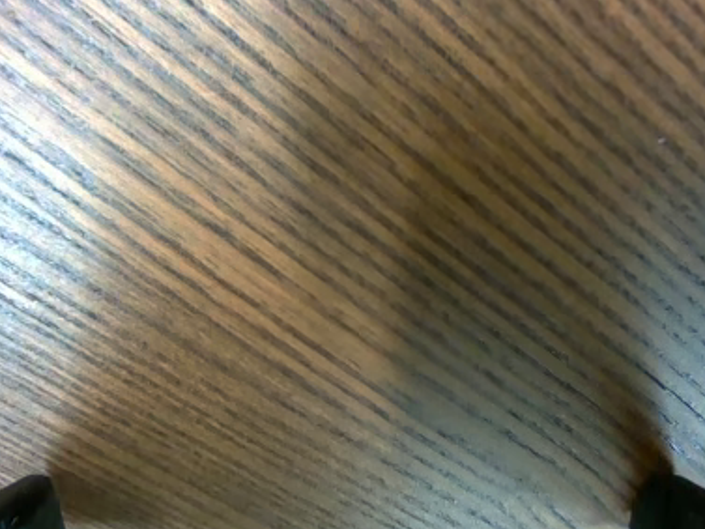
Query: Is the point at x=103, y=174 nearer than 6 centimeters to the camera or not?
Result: no
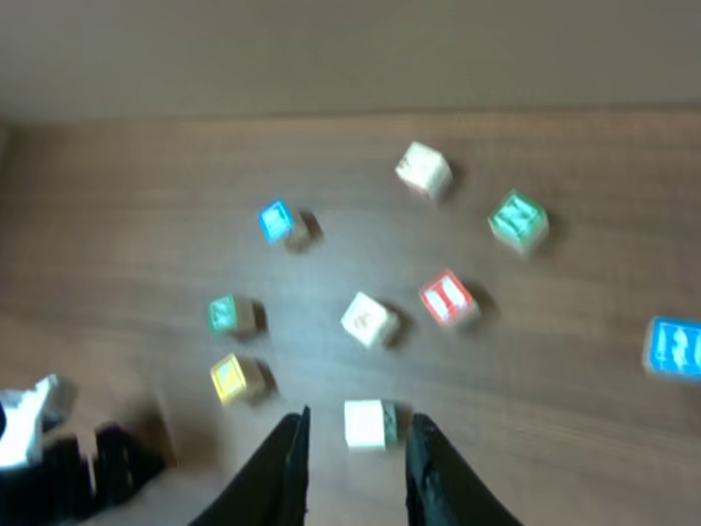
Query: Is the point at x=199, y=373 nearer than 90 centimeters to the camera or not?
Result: yes
